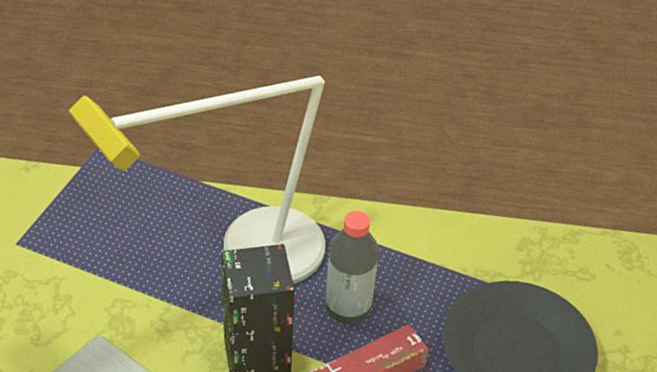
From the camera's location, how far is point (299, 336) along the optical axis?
1331mm

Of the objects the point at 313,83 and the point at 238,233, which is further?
the point at 238,233

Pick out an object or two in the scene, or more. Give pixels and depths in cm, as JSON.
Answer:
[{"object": "plate", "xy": [520, 343], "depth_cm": 133.5}, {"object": "box", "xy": [257, 312], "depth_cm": 118.5}, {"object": "bottle", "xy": [352, 270], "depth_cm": 127.4}]

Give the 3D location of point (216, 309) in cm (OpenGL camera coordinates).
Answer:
(-14.1, -15.5, -135.4)

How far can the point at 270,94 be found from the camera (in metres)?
1.217

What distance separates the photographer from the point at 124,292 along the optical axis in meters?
1.365

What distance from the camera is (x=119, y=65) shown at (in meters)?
2.876

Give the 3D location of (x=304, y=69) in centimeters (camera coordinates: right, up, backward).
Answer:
(-6.4, 31.3, -290.3)

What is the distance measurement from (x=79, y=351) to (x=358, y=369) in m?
0.334

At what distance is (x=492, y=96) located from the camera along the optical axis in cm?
286.3

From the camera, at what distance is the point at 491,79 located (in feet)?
9.561

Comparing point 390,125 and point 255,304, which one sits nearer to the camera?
point 255,304

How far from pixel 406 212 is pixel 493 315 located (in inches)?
8.10

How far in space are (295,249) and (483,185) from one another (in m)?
1.297

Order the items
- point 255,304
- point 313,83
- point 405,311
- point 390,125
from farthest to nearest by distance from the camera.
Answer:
point 390,125, point 405,311, point 313,83, point 255,304

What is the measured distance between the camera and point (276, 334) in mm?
1221

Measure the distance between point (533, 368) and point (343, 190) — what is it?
131.9 cm

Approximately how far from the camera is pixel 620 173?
2.683m
